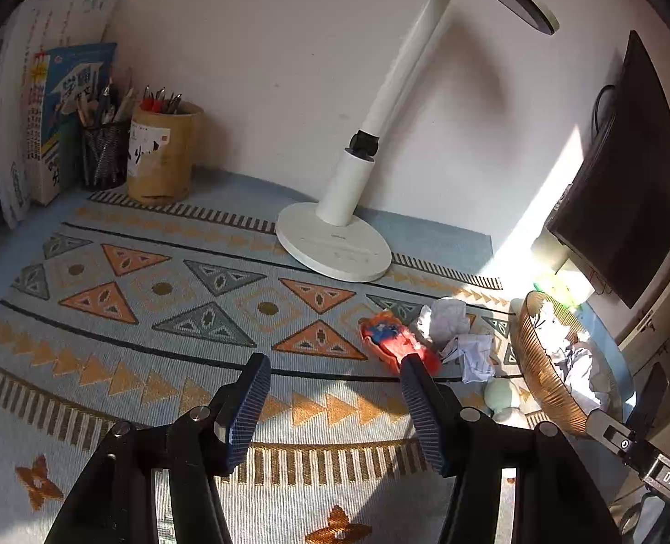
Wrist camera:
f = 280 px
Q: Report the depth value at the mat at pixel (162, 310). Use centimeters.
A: 19.9 cm.
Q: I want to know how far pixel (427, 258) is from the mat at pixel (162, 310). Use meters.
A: 0.390 m.
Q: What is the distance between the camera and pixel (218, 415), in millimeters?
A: 73 mm.
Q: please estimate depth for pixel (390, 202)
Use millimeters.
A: 456 mm.
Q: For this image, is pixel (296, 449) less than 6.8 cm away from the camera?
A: No.
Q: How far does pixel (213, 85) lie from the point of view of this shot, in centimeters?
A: 29.8 cm.
